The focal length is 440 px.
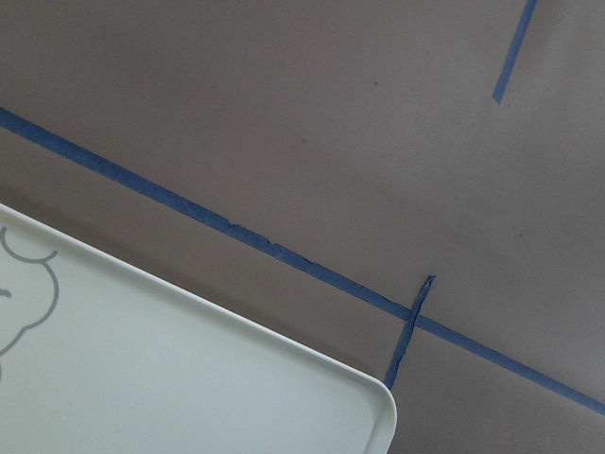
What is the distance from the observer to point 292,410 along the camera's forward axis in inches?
12.28

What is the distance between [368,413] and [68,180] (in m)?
0.264

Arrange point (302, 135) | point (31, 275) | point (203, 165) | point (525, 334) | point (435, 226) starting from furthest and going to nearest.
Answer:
point (525, 334) > point (435, 226) > point (302, 135) > point (203, 165) > point (31, 275)

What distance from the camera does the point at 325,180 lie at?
32.6cm

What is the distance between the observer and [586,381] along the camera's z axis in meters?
0.429

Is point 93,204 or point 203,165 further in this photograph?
point 203,165

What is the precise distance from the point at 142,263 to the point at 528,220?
1.095 feet

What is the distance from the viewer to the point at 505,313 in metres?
0.391

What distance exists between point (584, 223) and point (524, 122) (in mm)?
122

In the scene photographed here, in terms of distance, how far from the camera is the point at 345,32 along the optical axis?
1.095 ft

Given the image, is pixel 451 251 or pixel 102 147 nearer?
pixel 102 147

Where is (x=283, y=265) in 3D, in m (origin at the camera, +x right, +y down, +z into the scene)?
(-0.014, 0.025, 0.313)

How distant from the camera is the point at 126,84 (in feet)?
0.905

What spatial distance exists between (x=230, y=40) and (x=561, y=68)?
323mm

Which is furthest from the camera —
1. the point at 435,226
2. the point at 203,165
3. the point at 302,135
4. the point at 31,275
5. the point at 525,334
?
the point at 525,334

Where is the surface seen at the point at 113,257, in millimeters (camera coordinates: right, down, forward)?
(-114, 17, 266)

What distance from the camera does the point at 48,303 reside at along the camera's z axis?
25.7 centimetres

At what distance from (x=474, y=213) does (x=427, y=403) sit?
163 mm

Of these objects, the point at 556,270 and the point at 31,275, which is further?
the point at 556,270

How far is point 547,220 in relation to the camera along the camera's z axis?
412 millimetres

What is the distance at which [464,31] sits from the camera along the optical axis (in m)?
0.377

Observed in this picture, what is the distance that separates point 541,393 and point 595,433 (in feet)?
0.295

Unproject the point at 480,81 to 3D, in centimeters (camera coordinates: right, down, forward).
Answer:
(15.5, -12.9, 38.3)
